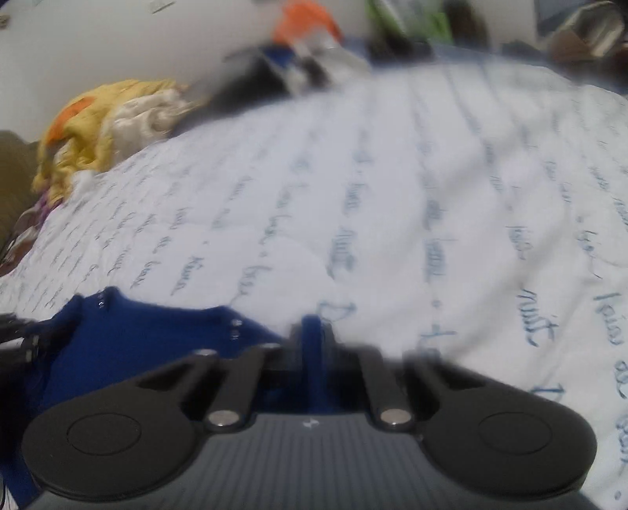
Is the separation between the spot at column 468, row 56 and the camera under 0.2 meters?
No.

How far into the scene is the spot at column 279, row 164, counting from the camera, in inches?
12.4 inches.

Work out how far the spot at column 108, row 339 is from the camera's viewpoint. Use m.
0.182 meters.

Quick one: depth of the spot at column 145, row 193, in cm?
40.1 centimeters.

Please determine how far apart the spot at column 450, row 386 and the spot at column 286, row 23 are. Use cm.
145.9 centimeters.

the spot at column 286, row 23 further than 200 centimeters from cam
No.

